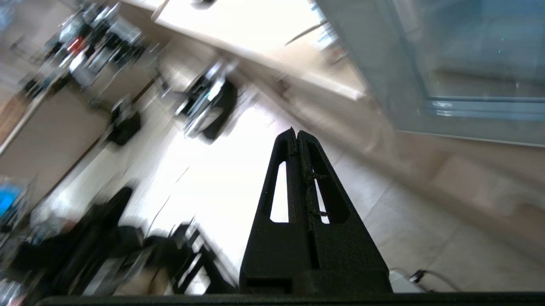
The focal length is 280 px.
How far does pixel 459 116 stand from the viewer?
417mm

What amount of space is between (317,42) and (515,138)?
1.526 ft

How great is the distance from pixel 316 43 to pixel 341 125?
49.4 cm

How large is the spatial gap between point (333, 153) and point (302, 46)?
86.6 cm

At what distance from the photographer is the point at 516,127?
367 mm

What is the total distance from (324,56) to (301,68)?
2.51 inches

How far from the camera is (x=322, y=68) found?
64.6cm

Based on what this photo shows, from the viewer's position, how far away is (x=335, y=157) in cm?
148.9

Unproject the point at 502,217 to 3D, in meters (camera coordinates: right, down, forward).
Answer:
(0.601, 0.169, 0.717)

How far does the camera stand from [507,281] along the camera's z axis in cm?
91.5

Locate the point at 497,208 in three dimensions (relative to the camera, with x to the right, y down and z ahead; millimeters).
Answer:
(599, 147, 731)

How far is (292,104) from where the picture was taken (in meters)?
1.327

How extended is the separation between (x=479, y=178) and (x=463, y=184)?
4.2cm

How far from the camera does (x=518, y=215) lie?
0.695m

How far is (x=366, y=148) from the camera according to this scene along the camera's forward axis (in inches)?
40.45

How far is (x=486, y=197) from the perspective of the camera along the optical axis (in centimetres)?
75.6

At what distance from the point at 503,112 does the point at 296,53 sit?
48.2cm

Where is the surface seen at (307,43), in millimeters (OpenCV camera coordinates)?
(89, -283, 714)
